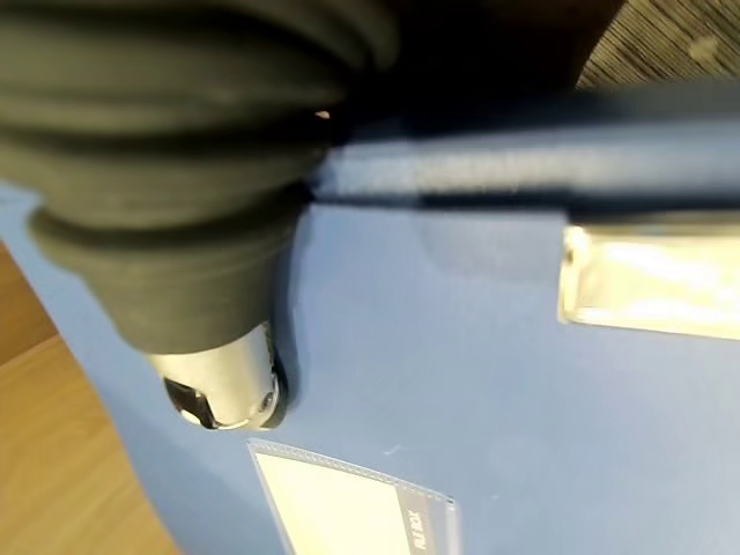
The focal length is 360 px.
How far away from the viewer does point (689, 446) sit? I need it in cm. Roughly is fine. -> 8 cm
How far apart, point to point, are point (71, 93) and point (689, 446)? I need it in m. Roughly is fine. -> 0.13 m
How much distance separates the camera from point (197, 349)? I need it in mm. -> 94 mm
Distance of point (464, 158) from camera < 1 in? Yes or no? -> No
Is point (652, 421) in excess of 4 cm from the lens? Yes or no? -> Yes
